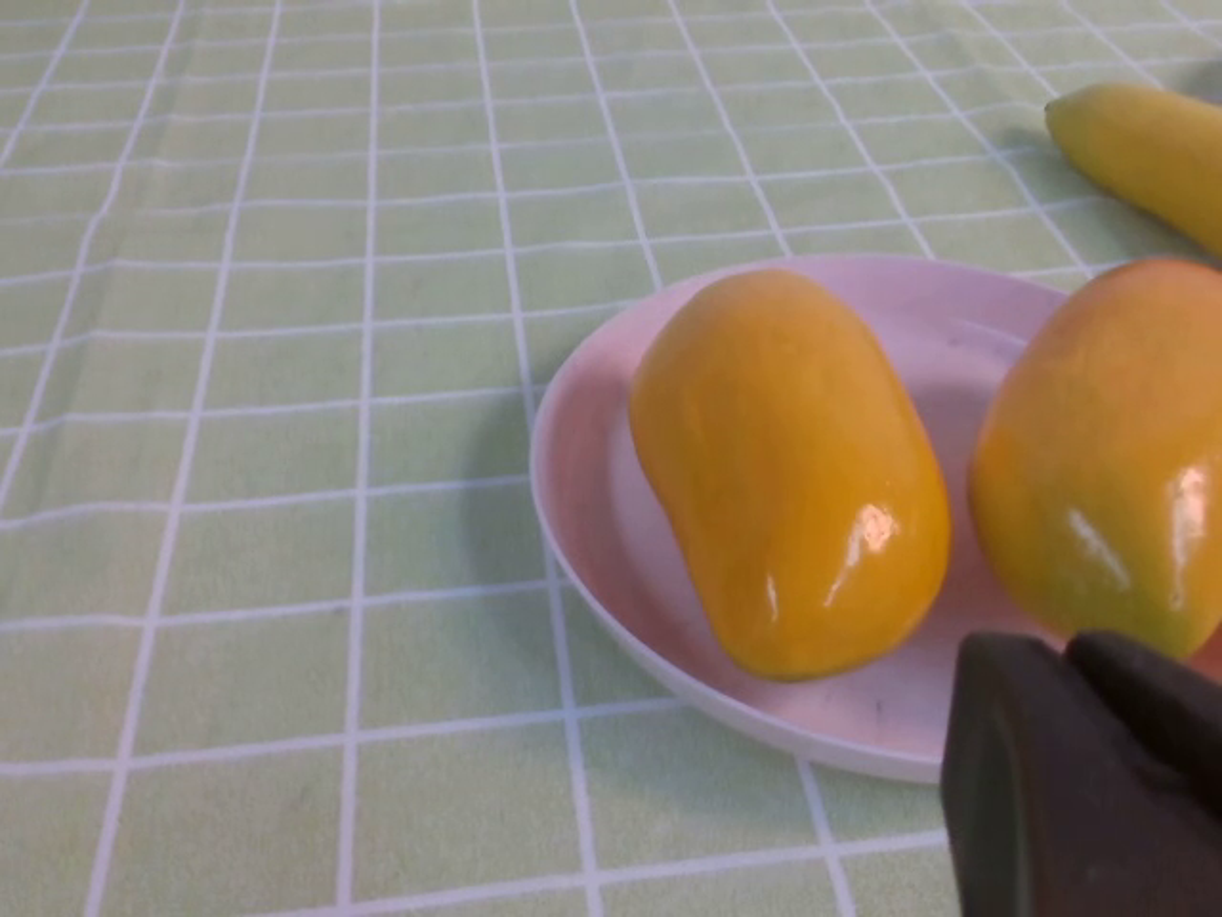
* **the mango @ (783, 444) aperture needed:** 0.060 meters
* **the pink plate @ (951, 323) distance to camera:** 0.357 meters
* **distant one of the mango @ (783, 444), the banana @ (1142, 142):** The banana
